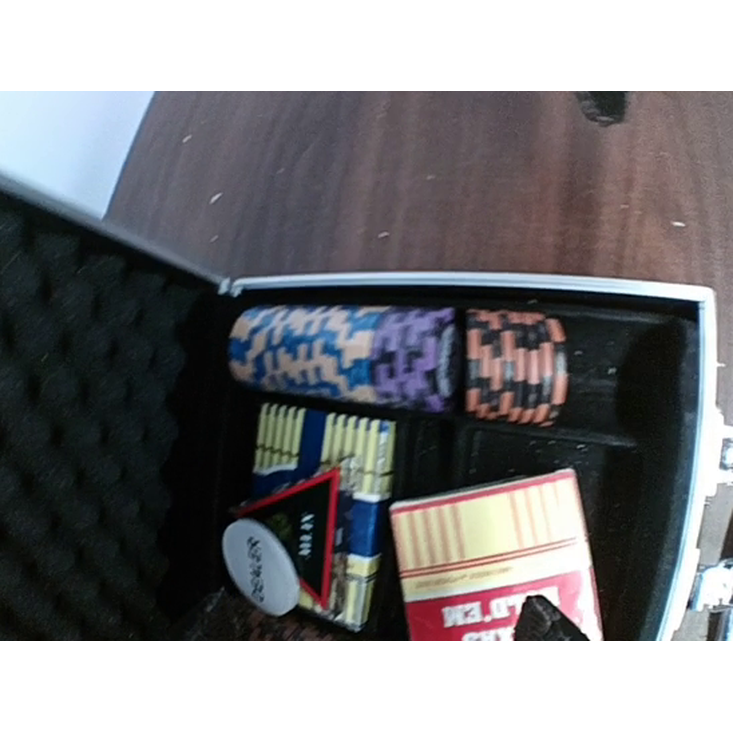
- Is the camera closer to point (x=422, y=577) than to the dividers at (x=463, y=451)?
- yes
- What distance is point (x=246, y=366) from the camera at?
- 18.8 cm
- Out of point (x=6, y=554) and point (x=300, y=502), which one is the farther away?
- point (x=300, y=502)
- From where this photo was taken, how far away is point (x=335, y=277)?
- 18.5 cm
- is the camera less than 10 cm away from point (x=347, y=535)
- no
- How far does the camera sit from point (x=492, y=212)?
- 19.2 cm
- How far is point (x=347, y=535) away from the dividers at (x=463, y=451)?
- 5.8 cm
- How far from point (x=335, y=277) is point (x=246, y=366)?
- 5.3 cm
